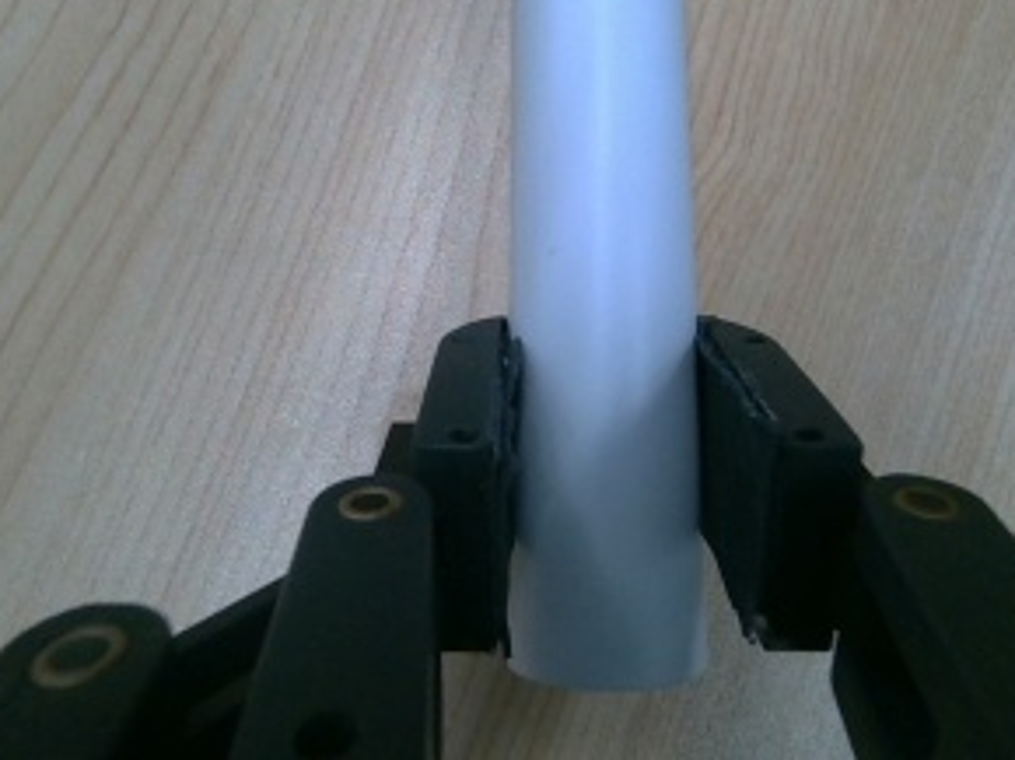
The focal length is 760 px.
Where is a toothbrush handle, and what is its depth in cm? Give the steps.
Location: (603, 271)
Opposite edges: (512, 305), (694, 303)
Size in the image = √((694 − 512)² + (305 − 303)²) = 182 px
Real size ≈ 2.2 cm
Distance from the camera = focal length × real size / size in the image = 760 × 2.2 / 182 = 9.2 cm
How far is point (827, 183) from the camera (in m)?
0.122
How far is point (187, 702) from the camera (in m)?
0.062
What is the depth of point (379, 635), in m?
0.056
